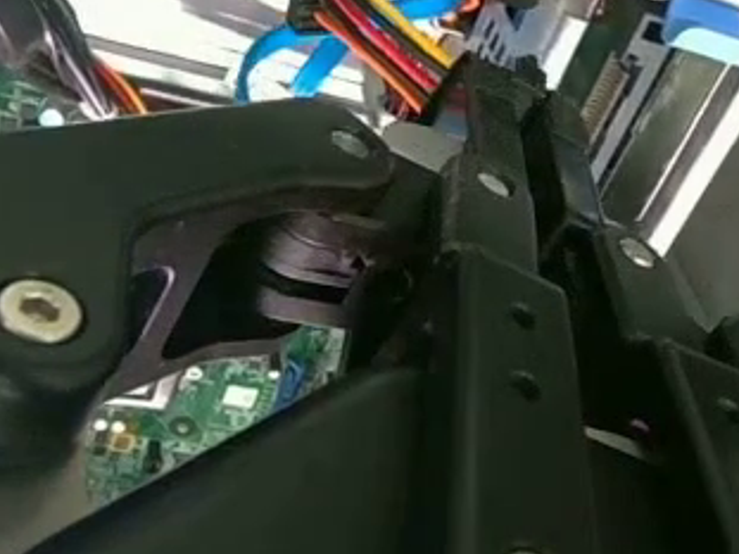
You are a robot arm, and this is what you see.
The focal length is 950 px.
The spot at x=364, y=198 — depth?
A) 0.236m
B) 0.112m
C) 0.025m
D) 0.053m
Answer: B) 0.112m
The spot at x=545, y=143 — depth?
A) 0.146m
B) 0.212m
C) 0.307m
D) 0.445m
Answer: A) 0.146m
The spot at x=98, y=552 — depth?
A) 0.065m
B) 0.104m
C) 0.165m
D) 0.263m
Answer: A) 0.065m
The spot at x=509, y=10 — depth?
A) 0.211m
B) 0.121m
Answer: A) 0.211m
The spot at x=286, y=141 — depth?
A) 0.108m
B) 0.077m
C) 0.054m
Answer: A) 0.108m
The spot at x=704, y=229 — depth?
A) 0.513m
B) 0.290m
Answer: B) 0.290m
